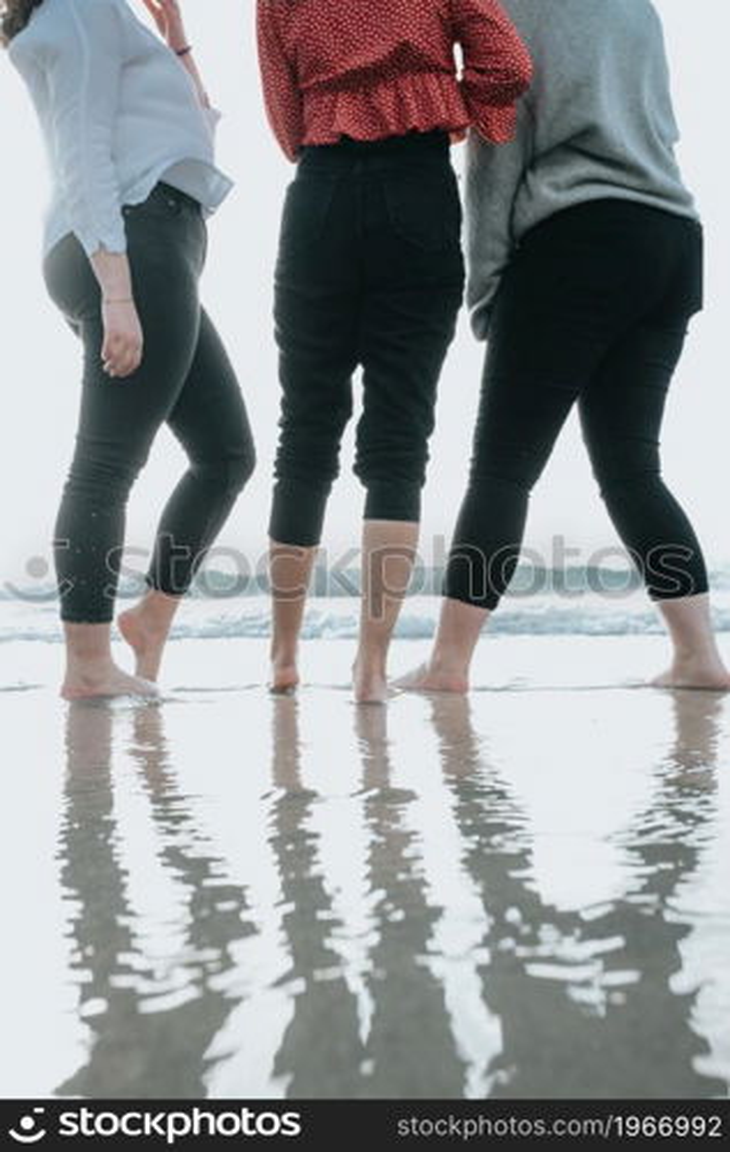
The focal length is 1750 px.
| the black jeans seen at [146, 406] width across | 33 cm |
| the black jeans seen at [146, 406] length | 88 cm |
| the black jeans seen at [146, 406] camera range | 344 cm |
